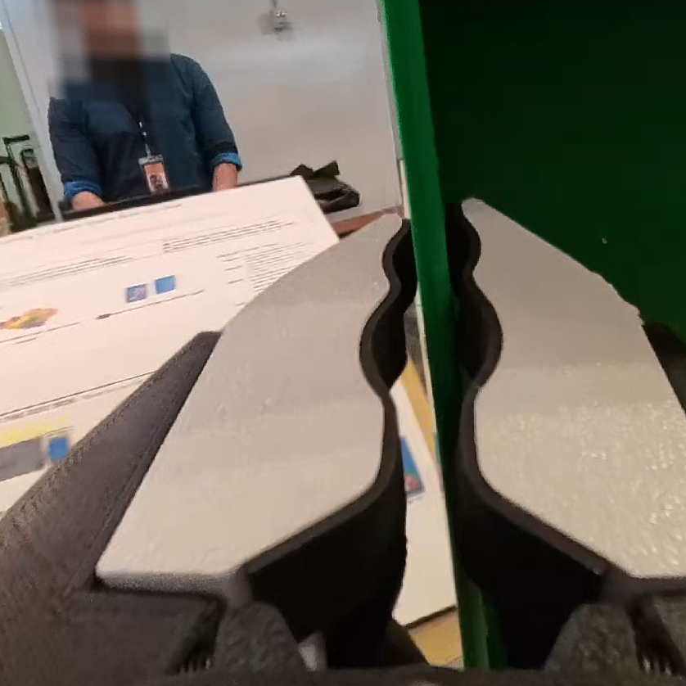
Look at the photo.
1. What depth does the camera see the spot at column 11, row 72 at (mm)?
I'd estimate 3669 millimetres.
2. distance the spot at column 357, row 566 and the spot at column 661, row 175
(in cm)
About 15.8 centimetres apart.
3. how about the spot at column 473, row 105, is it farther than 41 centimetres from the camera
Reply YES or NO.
NO.
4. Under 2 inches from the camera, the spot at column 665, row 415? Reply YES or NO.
NO.
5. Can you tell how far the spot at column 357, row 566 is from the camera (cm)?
7.5 centimetres from the camera.
